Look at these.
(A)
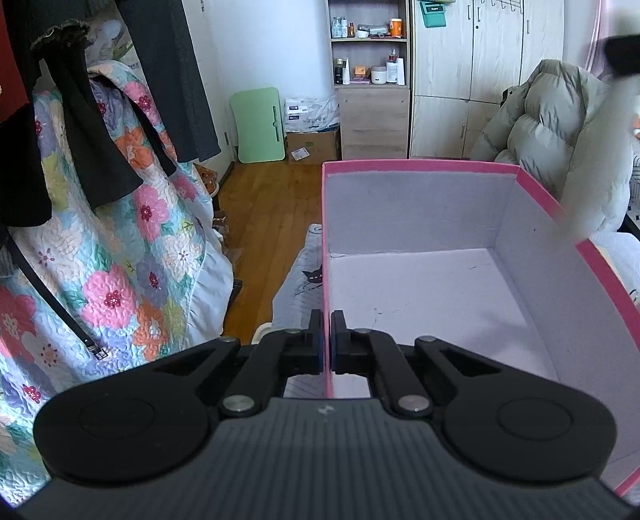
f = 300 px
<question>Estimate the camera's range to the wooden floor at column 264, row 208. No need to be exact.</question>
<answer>approx. 1731 millimetres</answer>
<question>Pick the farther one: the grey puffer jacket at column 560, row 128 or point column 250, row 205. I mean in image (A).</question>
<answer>point column 250, row 205</answer>
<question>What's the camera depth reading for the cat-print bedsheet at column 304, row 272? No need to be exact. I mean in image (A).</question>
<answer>approx. 305 millimetres</answer>
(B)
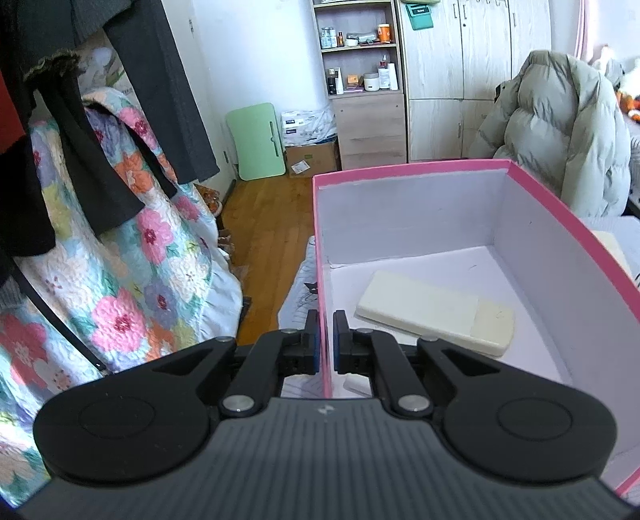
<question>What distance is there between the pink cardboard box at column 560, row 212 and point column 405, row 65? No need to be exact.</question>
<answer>approx. 1687 millimetres</answer>
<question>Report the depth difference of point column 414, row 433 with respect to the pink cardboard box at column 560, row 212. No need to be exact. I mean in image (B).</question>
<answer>approx. -137 millimetres</answer>
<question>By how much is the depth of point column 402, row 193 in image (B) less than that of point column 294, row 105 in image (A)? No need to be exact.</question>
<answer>1587 millimetres</answer>
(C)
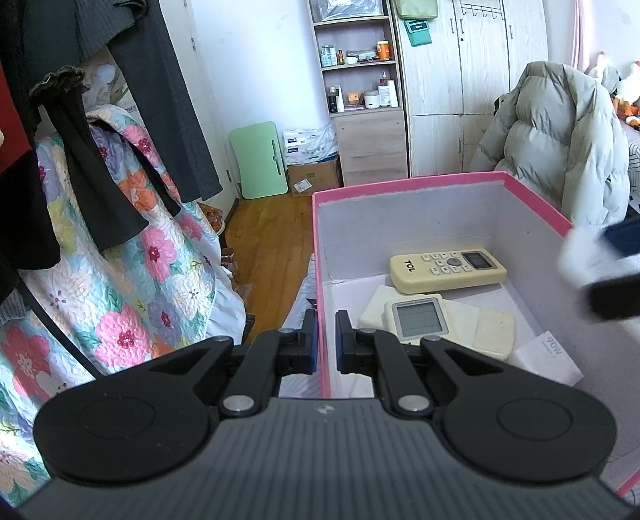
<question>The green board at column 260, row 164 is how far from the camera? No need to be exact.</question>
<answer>approx. 2201 millimetres</answer>
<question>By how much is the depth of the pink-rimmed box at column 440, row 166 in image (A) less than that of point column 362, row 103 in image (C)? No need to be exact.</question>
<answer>1527 millimetres</answer>
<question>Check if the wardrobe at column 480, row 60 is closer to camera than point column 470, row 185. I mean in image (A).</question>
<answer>no</answer>
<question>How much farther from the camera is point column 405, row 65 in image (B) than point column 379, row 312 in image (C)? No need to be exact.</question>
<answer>1220 millimetres</answer>
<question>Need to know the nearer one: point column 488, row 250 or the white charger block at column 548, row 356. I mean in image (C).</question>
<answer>the white charger block at column 548, row 356</answer>
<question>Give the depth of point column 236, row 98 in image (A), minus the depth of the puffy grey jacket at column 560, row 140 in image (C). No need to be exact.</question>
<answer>1276 millimetres</answer>
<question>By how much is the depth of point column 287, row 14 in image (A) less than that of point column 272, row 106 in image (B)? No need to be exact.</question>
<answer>426 millimetres</answer>
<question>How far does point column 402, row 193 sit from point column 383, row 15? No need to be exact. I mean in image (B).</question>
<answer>approx. 1892 millimetres</answer>
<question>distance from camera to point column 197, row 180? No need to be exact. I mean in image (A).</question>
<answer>approx. 971 millimetres</answer>
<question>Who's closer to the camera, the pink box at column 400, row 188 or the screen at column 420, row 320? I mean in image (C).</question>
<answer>the screen</answer>
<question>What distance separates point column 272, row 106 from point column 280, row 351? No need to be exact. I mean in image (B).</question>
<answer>approx. 2172 millimetres</answer>
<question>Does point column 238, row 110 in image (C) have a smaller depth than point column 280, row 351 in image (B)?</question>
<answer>no</answer>
